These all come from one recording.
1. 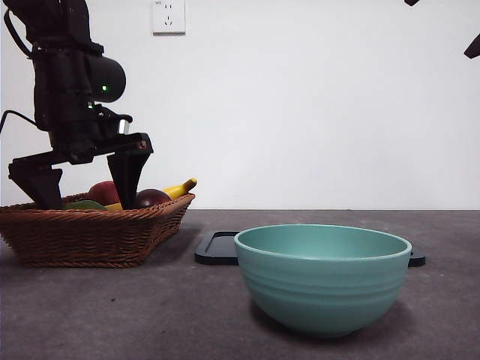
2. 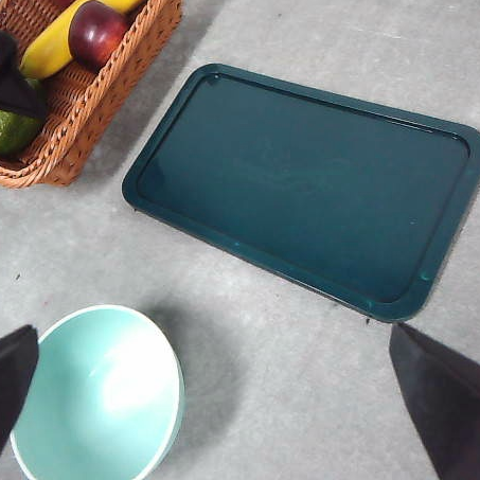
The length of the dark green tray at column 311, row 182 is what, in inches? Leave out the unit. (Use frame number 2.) 10.8
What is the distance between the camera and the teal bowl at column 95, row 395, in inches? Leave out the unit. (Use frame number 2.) 14.4
